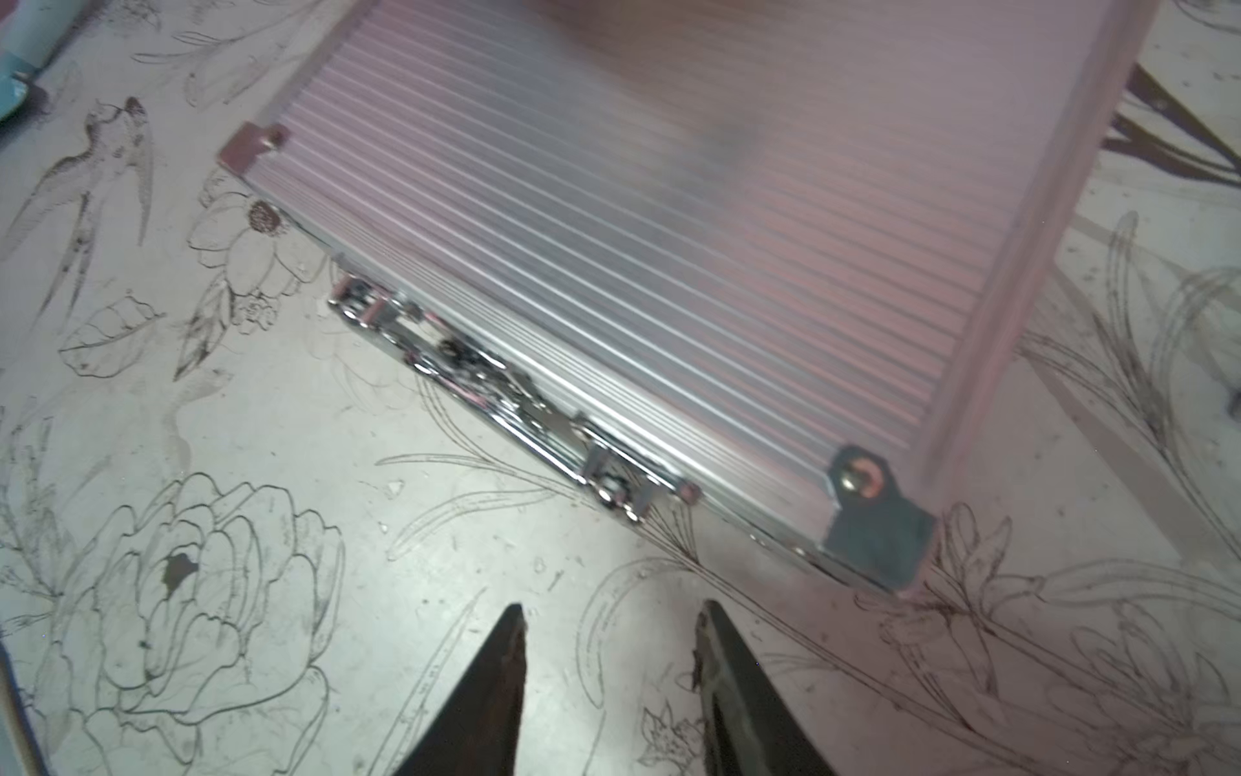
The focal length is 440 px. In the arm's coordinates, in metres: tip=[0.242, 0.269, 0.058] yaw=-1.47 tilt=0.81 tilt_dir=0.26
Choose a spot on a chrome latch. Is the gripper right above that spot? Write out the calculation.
Chrome latch: at (498, 394)
Going straight down, the gripper lands at: (637, 601)
Gap right in the picture: about -0.038 m
Gap up in the picture: about 0.056 m
Picture right, in the arm's axes = (cos(yaw), sin(yaw)) = (cos(-1.47), sin(-1.47)) = (0.101, -0.995)
Picture up, in the arm's axes = (-sin(yaw), cos(yaw)) = (0.995, 0.101)
Move = gap right * picture right + gap up * picture up = -0.038 * (0.101, -0.995) + 0.056 * (0.995, 0.101) = (0.052, 0.043) m
Target = tip + move = (0.242, 0.269) + (0.052, 0.043) = (0.294, 0.312) m
Length of the move = sqrt(0.052^2 + 0.043^2) = 0.067 m
Lined up (within 0.02 m)? 0.067 >= 0.02, so no
